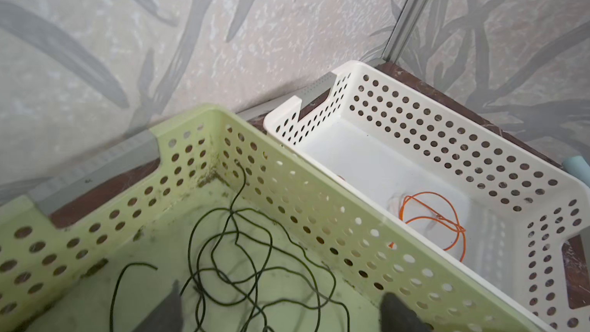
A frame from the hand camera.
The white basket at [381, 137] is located thirteen inches from the end effector's fingertips.
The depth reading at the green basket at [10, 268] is six inches.
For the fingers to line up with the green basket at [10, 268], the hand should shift six inches to the left.
